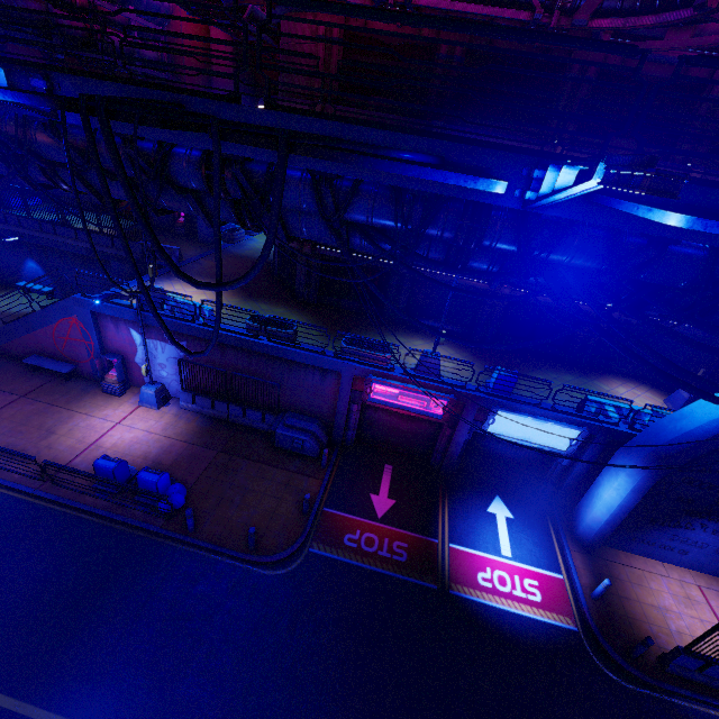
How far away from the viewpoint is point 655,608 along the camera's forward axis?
510 inches

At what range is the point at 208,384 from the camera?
17.0 metres

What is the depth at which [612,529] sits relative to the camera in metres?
13.9

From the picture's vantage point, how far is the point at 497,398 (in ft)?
47.6

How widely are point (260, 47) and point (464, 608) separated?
50.6 ft

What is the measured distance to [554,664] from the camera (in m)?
11.1

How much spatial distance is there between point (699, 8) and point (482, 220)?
28.5 ft

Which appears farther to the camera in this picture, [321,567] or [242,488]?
[242,488]

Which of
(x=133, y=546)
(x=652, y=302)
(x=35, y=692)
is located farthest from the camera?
(x=133, y=546)

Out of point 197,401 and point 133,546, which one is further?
point 197,401

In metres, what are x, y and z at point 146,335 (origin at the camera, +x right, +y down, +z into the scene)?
(-9.99, -1.13, 16.88)

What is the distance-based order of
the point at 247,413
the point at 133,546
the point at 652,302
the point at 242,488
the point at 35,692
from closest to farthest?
1. the point at 652,302
2. the point at 35,692
3. the point at 133,546
4. the point at 242,488
5. the point at 247,413

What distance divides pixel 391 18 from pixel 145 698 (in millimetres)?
14904

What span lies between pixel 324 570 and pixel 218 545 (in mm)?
3762

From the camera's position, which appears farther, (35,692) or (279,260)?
(279,260)

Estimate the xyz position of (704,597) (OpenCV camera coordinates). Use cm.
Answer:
(1307, 899, 1360)

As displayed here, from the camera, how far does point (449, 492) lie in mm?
16219

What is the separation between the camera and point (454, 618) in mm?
11820

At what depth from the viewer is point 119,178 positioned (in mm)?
3709

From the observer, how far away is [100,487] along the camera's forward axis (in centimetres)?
1350

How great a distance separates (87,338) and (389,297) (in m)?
15.1

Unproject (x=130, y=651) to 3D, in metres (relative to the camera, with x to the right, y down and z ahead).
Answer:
(-6.27, 8.00, 9.87)

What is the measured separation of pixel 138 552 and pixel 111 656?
2.91 meters
